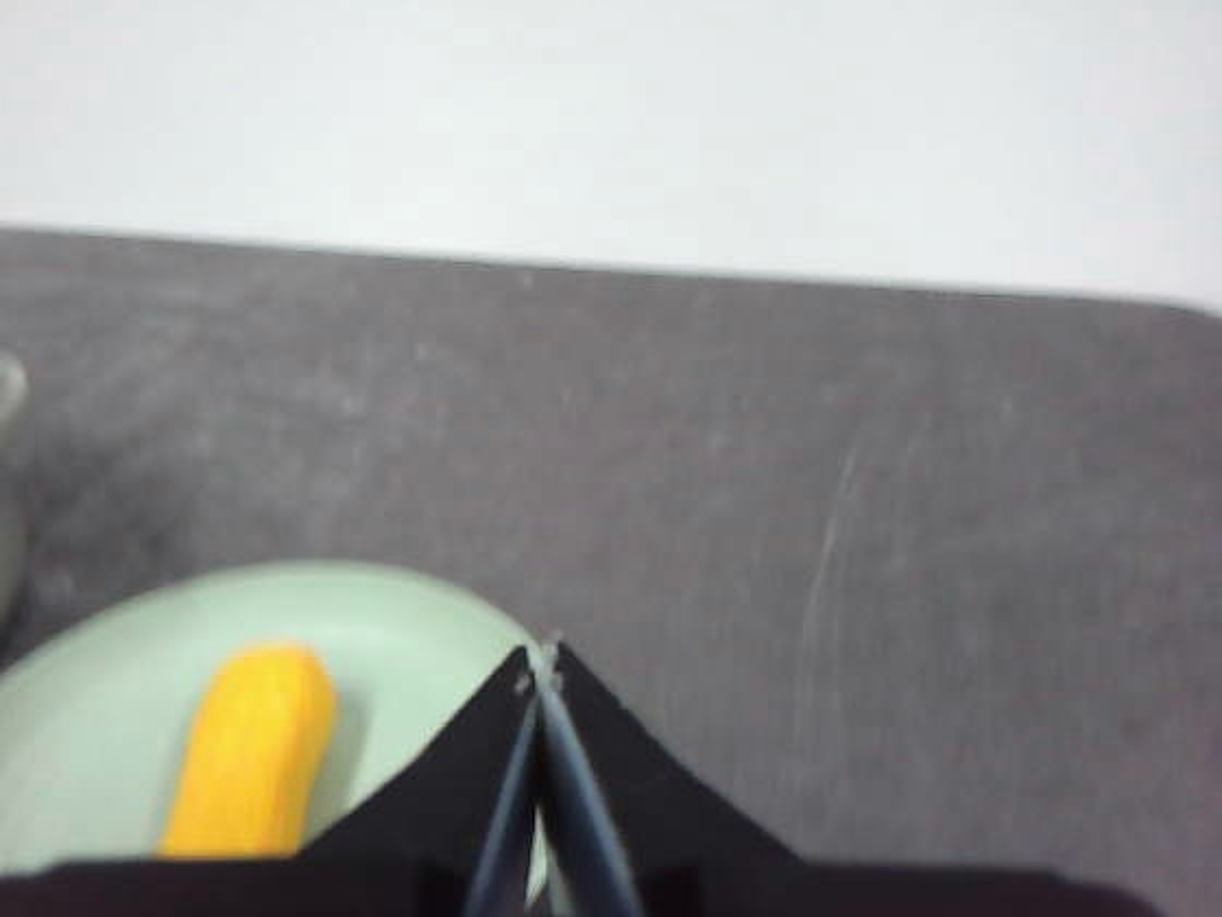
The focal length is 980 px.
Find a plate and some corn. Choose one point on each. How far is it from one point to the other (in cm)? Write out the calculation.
Plate: pixel (46, 723), depth ≈ 33.5 cm
Corn: pixel (252, 749), depth ≈ 29.3 cm
Gap across the image ≈ 8.2 cm
Depth gap = 33.5 - 29.3 = 4.2 cm
Distance = √(gap across the image² + depth gap²) = √(8.2² + 4.2²) = 9.2 cm
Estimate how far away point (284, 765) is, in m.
0.295
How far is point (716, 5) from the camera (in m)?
0.679
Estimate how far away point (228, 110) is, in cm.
78.1
